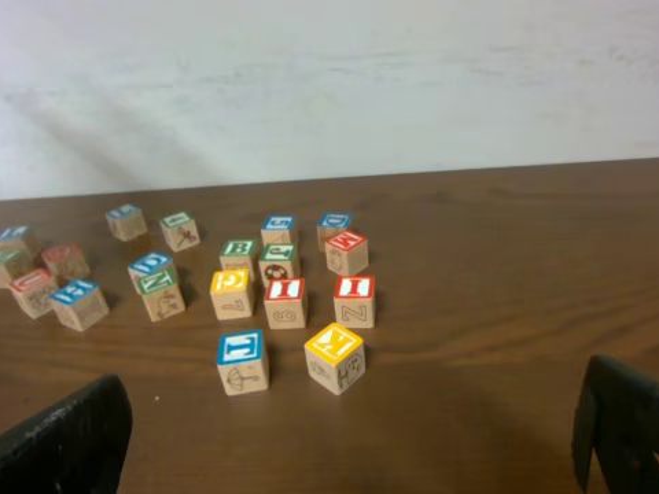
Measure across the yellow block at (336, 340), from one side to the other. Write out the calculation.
Real span ≈ 2.8 cm
Opposite edges: (319, 356), (348, 330)
Apparent span = sqrt((348 - 319)^2 + (356 - 330)^2) = 39 px
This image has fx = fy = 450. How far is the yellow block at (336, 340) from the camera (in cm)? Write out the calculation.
Distance from the camera = focal length * real span / apparent span = 450 * 2.8 / 39 = 32.3 cm
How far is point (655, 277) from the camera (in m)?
0.387
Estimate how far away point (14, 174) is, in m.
0.631
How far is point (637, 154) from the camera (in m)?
0.610
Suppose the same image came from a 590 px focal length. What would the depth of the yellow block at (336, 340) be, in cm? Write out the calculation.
Distance from the camera = focal length * real span / apparent span = 590 * 2.8 / 39 = 42.4 cm
